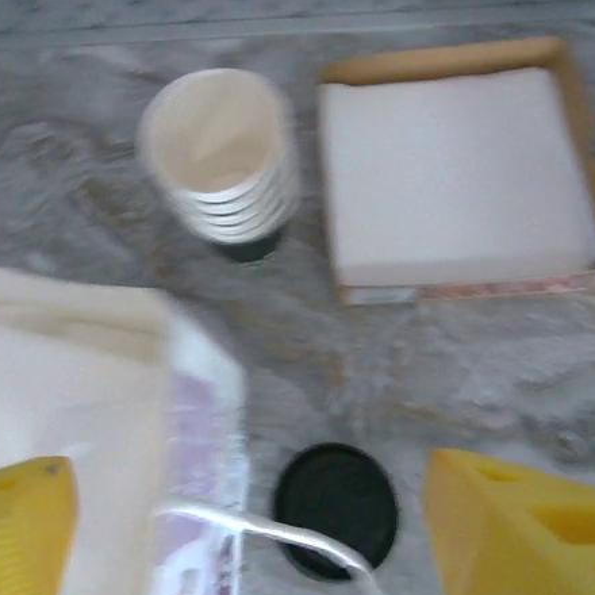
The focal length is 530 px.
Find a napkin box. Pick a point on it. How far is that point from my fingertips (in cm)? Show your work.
Where the fingertips would meet: pixel (249, 479), depth ≈ 9.3 cm
Napkin box: pixel (460, 171), depth ≈ 45.4 cm
Forward = object depth - fingertip depth = 45.4 - 9.3 = 36.1 cm
Right of the fingertips ≈ 18.6 cm
Down from the fingertips ≈ -12.9 cm
Distance = √(forward² + right² + down²) = √(36.1² + 18.6² + (-12.9)²) = 42.6 cm
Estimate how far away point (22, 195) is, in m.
0.53
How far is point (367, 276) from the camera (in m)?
0.43
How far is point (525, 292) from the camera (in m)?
0.43
